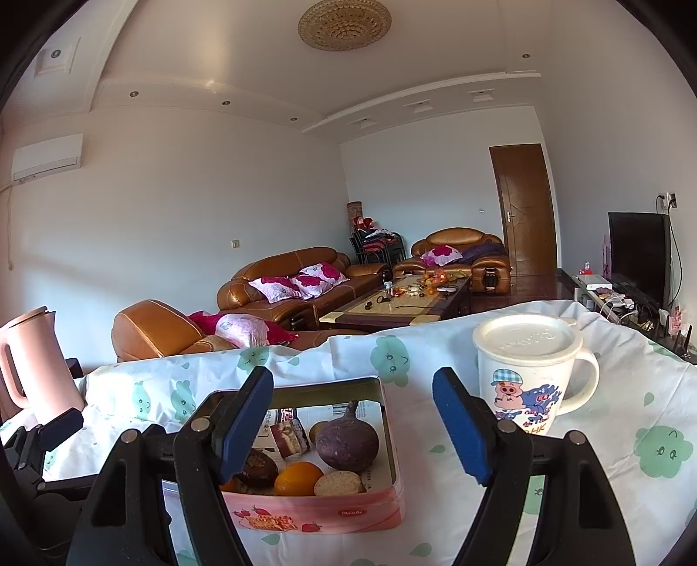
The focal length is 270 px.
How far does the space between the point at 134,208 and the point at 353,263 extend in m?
3.404

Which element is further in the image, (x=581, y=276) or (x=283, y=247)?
(x=283, y=247)

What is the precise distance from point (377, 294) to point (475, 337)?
6.287 ft

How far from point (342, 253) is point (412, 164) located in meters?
1.921

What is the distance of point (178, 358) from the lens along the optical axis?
336 millimetres

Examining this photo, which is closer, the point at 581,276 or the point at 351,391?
the point at 351,391

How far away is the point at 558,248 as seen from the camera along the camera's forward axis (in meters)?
3.204

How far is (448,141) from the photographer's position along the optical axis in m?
3.572

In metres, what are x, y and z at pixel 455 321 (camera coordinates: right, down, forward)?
(0.135, 0.027, 0.328)

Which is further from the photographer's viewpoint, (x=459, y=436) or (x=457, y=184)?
(x=457, y=184)

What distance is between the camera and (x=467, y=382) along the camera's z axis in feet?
0.869

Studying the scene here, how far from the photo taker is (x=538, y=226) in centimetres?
329.6

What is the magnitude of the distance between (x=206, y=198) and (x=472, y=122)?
13.159 ft

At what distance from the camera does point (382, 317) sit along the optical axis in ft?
5.201

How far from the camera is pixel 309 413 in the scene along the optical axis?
0.903 ft

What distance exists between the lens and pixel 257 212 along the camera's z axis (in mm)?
3014

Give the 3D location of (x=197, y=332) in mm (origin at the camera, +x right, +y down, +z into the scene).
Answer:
(-750, 158, 1145)
